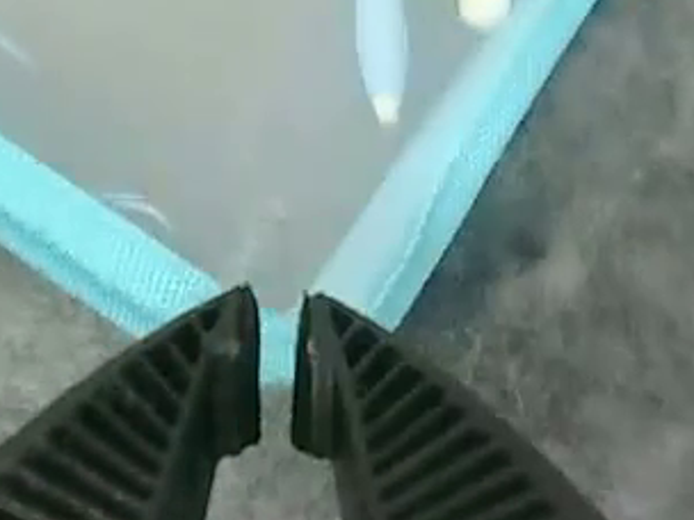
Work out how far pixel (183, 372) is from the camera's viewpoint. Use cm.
Close to 11.8 centimeters.
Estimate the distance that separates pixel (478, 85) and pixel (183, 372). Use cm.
Just about 10.7 centimeters.
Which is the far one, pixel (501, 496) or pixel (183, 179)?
It's pixel (183, 179).
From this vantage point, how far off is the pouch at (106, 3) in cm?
19.4 centimeters.
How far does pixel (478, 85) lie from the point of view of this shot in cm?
It's 20.3 centimeters away.
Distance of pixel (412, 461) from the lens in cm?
The camera is 10.3 centimeters from pixel (412, 461).
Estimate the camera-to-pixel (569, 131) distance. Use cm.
The depth is 22.7 centimeters.
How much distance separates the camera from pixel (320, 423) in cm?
I'd say 12.0 centimeters.
